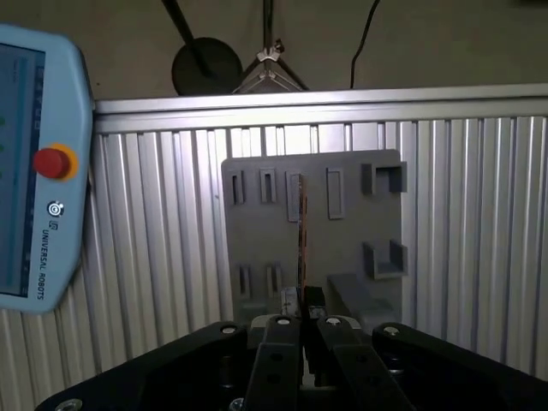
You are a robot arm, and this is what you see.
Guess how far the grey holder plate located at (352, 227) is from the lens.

39.9 cm.

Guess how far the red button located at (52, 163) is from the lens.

32.5 cm.

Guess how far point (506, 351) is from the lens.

43.2 cm.

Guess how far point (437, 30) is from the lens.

114.6 cm.

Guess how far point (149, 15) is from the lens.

112.6 cm.

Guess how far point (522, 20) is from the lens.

116.1 cm.

